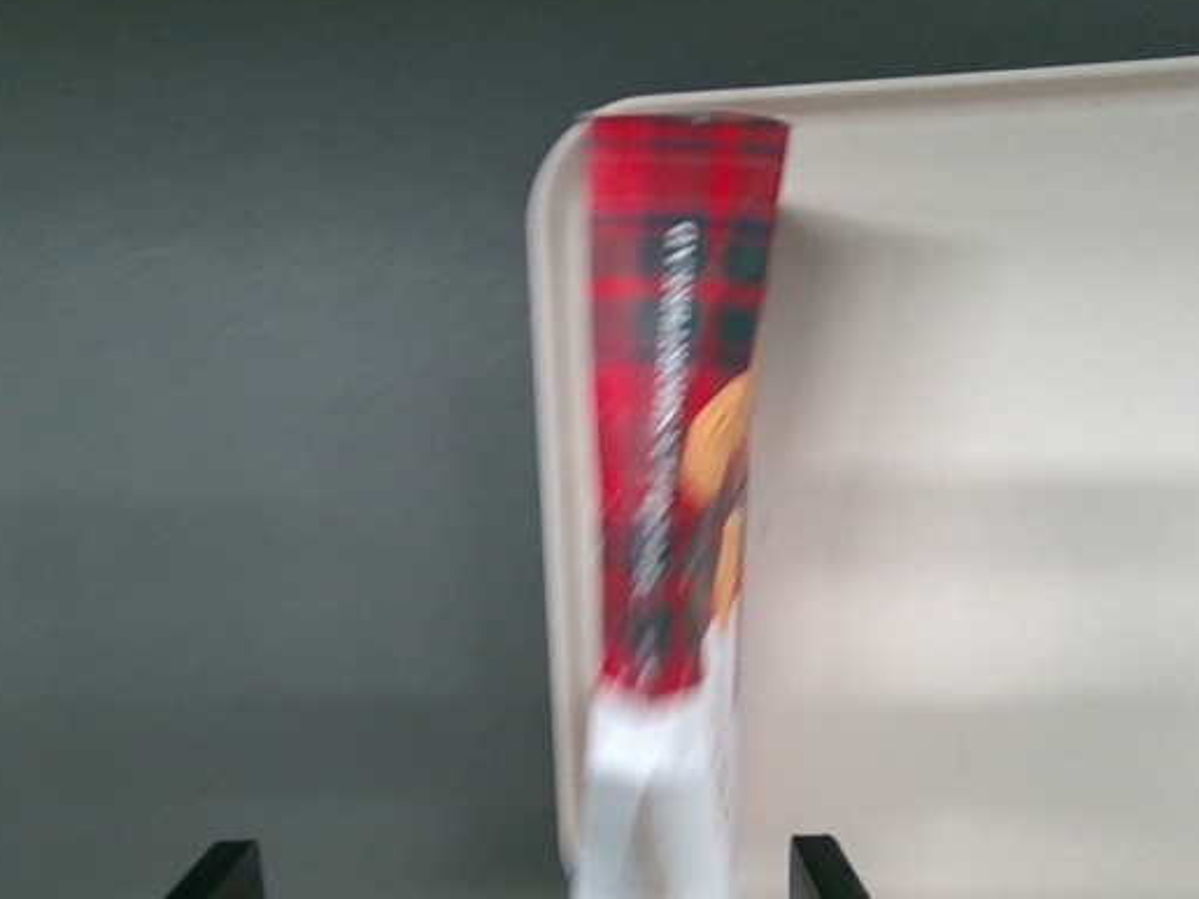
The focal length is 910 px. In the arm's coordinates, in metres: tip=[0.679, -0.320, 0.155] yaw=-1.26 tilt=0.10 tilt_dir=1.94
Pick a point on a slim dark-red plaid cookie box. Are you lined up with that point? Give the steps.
Slim dark-red plaid cookie box: pixel (671, 571)
Spot straight below the gripper: (592, 639)
Gap right in the image: about 0.028 m
Gap up in the image: about 0.044 m
Image right, in the arm's axes = (cos(yaw), sin(yaw)) = (cos(-1.26), sin(-1.26)) = (0.306, -0.952)
Image up, in the arm's axes = (-sin(yaw), cos(yaw)) = (0.952, 0.306)
Move = gap right * image right + gap up * image up = 0.028 * (0.306, -0.952) + 0.044 * (0.952, 0.306) = (0.050, -0.013) m
Goal = tip + move = (0.679, -0.320) + (0.050, -0.013) = (0.729, -0.333) m
Length of the move = sqrt(0.050^2 + (-0.013)^2) = 0.052 m
Lined up (within 0.02 m)? 0.052 >= 0.02, so no
